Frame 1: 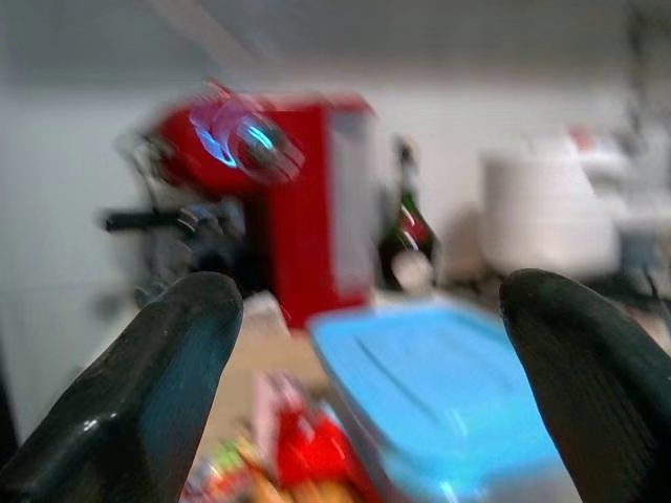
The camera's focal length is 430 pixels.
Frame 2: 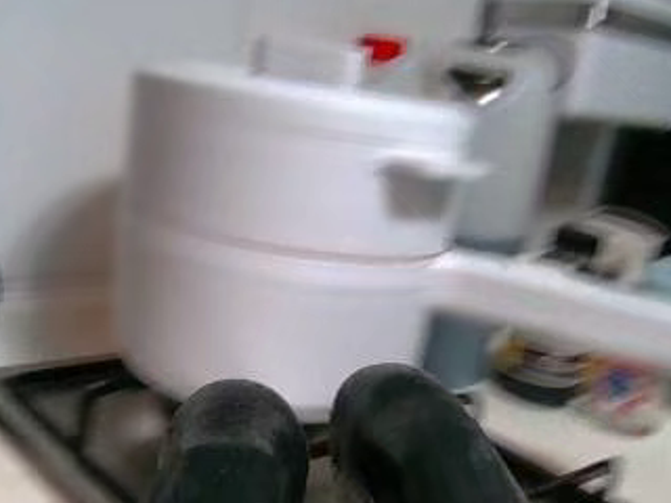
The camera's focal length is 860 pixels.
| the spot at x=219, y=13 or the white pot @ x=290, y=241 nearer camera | the white pot @ x=290, y=241 |
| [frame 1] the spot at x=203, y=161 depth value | 18 inches |
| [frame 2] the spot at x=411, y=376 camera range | 4 inches |
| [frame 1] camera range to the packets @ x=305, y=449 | 9 inches |
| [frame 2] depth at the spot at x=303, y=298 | 17 inches |
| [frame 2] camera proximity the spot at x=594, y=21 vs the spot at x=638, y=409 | the spot at x=638, y=409 |
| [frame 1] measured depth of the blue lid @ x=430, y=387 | 9 inches |
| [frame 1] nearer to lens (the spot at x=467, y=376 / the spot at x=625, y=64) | the spot at x=467, y=376 |
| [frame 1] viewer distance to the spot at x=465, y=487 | 6 inches |
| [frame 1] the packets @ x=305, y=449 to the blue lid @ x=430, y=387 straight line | 3 inches |
